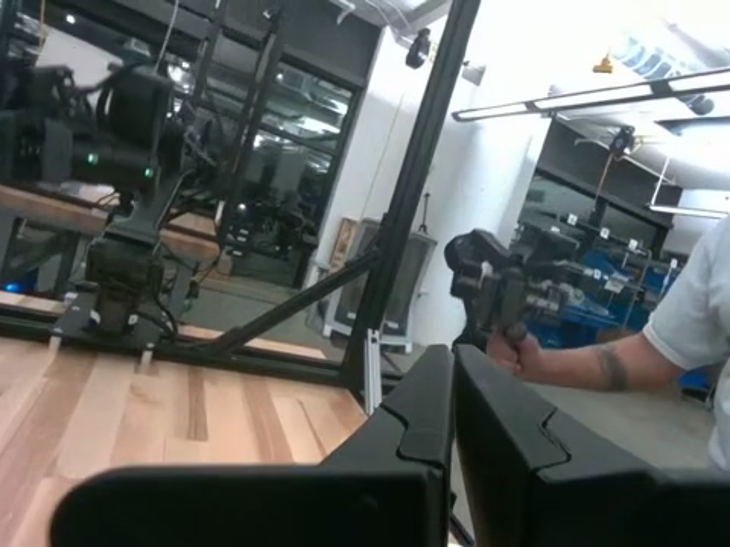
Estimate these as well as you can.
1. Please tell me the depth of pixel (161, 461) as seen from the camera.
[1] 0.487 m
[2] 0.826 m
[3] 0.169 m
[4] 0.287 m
[1] 0.487 m
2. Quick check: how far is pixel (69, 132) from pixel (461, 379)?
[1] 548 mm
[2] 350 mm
[1] 548 mm
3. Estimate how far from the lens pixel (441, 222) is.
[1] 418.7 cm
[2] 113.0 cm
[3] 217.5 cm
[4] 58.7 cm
[1] 418.7 cm
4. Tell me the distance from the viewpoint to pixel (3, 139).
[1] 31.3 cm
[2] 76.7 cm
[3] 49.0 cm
[3] 49.0 cm
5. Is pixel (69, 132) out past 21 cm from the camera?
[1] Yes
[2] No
[1] Yes
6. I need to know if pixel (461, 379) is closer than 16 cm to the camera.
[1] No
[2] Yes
[2] Yes
